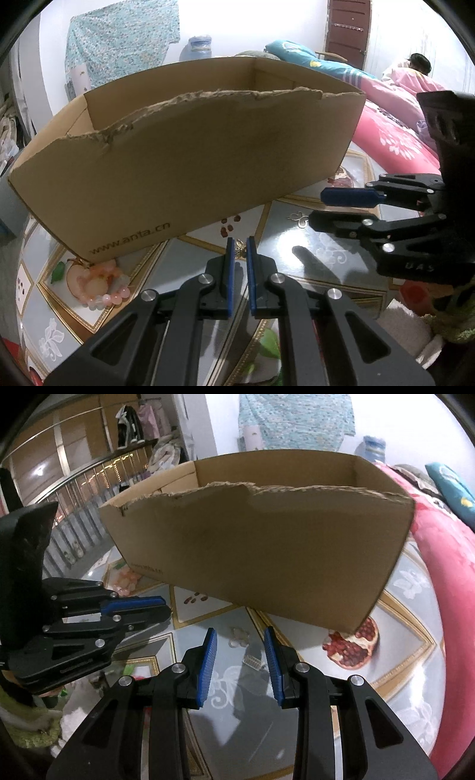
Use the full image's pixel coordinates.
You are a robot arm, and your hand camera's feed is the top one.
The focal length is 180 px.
What distance separates the glossy patterned table at x=297, y=238 from the cardboard box at x=193, y=167 in cm? Round it. Answer: ~11 centimeters
What distance separates the small gold trinket at x=239, y=251 from pixel x=254, y=210 in cm? Round it. Answer: ~4 centimeters
What distance separates pixel x=113, y=112 from pixel x=208, y=150 in cm? Round it. Answer: ~23 centimeters
What distance separates pixel x=154, y=256 from pixel x=310, y=250 in cm? Round it. Answer: ~13 centimeters
What distance separates pixel x=305, y=114 from pixel x=245, y=111 in cm? Round it. Answer: ~5 centimeters
Would you say pixel x=208, y=150 is behind the glossy patterned table at x=297, y=238, depth-wise, from the camera's view? Answer: nope
How far back from the lens is the cardboard box at x=193, y=167 in cm? Round it. Answer: It's about 10 centimeters away.
What's the z-distance of pixel x=310, y=250 from the camera in cm? Round it. Answer: Roughly 14 centimeters.
